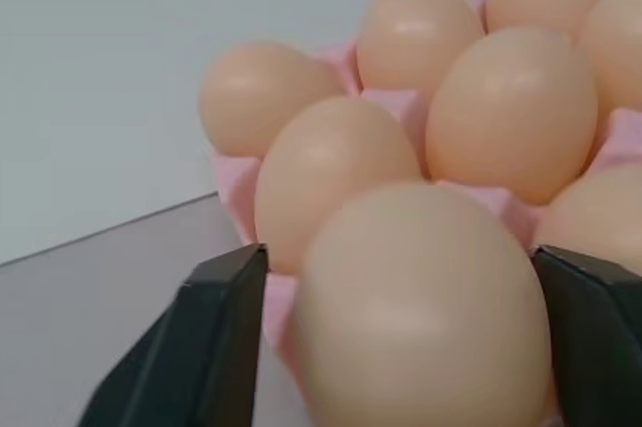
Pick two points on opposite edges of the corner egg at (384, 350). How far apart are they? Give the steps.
Physical size ≈ 4.1 cm
Edges: (290, 360), (548, 335)
Size in the image = √((548 − 290)² + (360 − 335)²) = 259 px
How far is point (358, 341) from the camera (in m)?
0.085
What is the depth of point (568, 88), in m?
0.135
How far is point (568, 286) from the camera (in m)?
0.090
